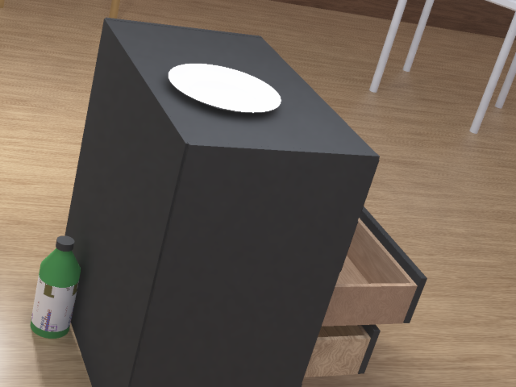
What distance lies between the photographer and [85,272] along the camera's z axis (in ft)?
5.206

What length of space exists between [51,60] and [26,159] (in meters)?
0.670

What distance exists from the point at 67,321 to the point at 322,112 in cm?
59.5

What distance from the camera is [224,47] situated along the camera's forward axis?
1562 mm

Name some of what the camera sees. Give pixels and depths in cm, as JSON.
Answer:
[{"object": "plate", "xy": [224, 88], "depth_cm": 137.8}]

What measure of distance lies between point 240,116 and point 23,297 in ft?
2.096

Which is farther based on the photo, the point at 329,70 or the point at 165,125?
the point at 329,70

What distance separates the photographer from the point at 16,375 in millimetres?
1509

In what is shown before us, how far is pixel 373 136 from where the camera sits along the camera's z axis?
2861mm

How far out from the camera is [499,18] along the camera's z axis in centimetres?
438.4

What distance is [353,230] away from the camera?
1359 mm

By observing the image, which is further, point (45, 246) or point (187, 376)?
point (45, 246)

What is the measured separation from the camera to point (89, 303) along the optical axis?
155.8cm

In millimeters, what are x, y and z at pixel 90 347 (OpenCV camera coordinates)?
(-281, 259, 1544)

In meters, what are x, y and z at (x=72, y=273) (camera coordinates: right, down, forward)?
(-0.316, 0.137, 1.567)

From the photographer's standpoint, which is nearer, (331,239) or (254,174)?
(254,174)

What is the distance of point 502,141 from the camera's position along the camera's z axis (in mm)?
3123

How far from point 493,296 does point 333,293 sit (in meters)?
0.840
